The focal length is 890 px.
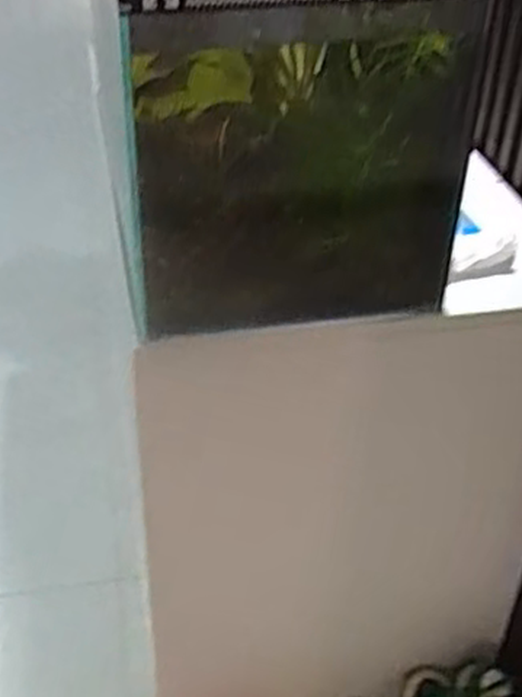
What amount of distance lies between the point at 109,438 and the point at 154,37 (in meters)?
1.226

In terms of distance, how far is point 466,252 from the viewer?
97.1 centimetres

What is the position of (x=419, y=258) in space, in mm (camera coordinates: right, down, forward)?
(152, -87, 862)

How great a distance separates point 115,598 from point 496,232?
0.885 m

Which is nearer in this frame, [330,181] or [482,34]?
[482,34]

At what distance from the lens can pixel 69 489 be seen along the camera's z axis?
1.714 meters

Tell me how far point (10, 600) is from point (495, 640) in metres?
0.778

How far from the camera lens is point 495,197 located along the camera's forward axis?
3.470ft

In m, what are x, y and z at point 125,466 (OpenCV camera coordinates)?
(-0.264, 0.228, 1.745)

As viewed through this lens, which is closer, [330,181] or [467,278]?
[330,181]

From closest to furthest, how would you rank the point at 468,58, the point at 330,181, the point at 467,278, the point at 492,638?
the point at 468,58 → the point at 330,181 → the point at 467,278 → the point at 492,638

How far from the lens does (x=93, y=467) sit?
1748 mm

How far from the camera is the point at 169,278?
0.887 metres

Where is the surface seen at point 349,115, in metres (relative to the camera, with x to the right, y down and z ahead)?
(0.087, -0.228, 0.863)

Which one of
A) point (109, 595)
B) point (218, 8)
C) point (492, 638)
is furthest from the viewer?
point (109, 595)

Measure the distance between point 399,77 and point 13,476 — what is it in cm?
123.3

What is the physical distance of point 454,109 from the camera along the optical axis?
2.535 feet

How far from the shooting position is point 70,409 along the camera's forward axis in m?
1.845

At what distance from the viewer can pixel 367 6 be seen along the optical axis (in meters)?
0.694

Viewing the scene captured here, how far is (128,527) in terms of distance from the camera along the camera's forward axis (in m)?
1.621

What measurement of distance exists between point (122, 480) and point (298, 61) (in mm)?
941

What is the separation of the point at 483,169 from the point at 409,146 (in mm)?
323

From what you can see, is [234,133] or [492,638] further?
[492,638]
